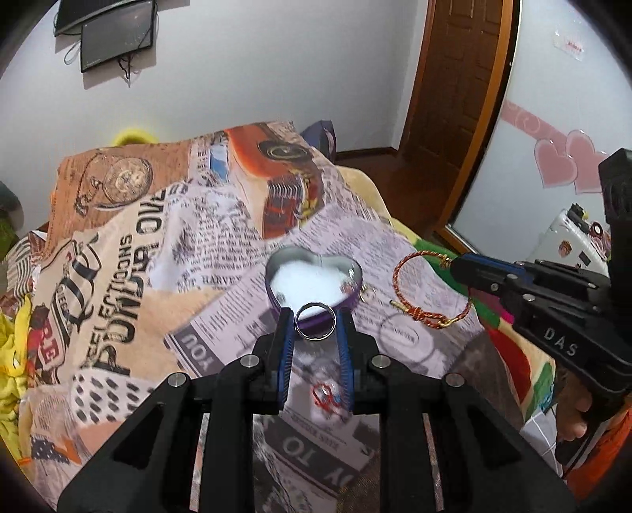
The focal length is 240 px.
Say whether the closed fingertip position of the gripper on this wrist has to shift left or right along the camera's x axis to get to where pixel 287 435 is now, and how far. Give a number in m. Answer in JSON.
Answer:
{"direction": "left", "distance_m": 0.022}

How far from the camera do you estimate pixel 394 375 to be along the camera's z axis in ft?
0.226

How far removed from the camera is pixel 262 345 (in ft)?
0.293

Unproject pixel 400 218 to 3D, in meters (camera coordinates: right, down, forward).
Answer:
(0.502, -0.219, 1.391)

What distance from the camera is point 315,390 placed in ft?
0.585

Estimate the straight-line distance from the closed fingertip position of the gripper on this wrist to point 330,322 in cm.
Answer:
9.5

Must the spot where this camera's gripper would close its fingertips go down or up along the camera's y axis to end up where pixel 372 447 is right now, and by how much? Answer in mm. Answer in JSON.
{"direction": "down", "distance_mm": 109}

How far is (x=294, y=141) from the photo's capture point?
0.659 m

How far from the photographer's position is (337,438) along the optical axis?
144mm

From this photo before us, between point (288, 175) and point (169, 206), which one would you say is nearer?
point (169, 206)

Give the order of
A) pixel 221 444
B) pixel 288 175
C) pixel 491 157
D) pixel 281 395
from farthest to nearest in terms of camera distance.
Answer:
pixel 491 157 > pixel 288 175 > pixel 281 395 > pixel 221 444

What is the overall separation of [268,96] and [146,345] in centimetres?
143.5

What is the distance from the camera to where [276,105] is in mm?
1255

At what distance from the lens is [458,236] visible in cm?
115.2

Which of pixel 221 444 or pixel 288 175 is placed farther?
pixel 288 175

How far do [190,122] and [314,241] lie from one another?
3.989ft

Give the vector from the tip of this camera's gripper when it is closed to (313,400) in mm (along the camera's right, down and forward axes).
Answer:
(-3, 83, 40)

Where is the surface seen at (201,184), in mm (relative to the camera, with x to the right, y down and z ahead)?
(-218, -133, 408)

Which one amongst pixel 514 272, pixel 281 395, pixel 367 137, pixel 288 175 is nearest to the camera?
pixel 281 395

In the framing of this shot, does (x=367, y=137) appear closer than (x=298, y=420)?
No

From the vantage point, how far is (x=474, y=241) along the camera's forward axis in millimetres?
1089

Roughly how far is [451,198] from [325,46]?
1185mm

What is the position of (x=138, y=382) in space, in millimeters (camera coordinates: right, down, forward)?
(-152, 110, 143)

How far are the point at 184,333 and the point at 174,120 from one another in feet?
4.171

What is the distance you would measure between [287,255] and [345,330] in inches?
7.07

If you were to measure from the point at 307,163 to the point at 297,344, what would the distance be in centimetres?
47.2

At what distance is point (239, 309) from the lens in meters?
0.244
